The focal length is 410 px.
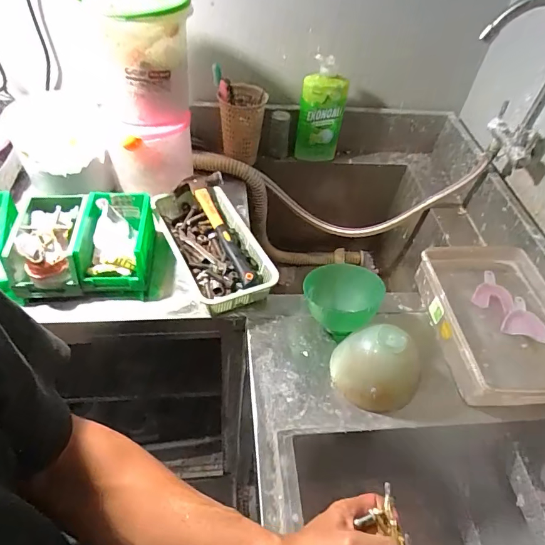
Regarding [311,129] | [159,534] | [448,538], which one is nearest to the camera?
[159,534]

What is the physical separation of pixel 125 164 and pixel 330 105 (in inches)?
17.15

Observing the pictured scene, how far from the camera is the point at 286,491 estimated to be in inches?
19.31

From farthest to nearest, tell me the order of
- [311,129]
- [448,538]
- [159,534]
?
[311,129] > [448,538] > [159,534]

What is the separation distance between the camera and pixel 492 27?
0.58m

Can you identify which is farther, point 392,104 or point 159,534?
point 392,104

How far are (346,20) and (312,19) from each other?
9.3 centimetres

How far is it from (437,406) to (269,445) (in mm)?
252

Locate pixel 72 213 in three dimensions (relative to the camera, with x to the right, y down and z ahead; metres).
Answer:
(-0.323, -0.093, 0.671)

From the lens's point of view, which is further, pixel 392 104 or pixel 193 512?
pixel 392 104

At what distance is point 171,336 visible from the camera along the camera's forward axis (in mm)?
681

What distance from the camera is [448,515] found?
664 mm

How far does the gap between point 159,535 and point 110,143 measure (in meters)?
0.66

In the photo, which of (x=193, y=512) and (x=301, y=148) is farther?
(x=301, y=148)

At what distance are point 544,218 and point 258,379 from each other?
1.873ft

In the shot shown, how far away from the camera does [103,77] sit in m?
0.70

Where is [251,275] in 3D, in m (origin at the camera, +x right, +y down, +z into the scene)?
(-0.033, 0.006, 0.650)

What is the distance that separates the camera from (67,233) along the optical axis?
0.67 metres

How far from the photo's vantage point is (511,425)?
64.8 centimetres

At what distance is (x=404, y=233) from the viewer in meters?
0.99

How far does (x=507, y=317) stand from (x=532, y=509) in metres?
0.28

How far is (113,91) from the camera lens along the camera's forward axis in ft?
2.27

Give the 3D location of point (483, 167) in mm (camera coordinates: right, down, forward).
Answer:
(406, -200, 808)
